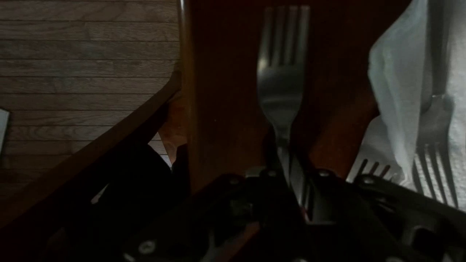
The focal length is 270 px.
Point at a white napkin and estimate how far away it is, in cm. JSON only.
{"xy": [398, 60], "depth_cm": 13.3}
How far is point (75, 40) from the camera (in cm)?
89.3
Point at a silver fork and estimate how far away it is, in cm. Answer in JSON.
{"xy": [284, 42], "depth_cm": 14.6}
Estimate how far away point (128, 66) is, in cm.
92.6
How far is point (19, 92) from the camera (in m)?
0.951
